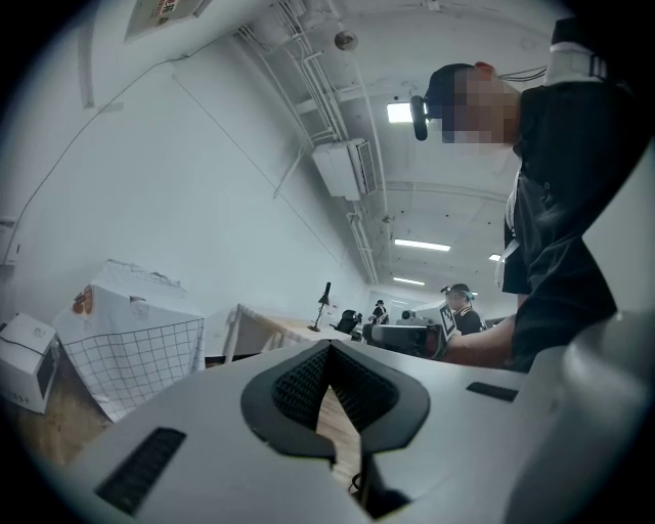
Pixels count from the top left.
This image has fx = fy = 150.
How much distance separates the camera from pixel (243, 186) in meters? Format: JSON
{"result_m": 1.39}
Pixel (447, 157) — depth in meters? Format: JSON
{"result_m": 1.71}
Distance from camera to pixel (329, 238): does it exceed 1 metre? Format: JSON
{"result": true}
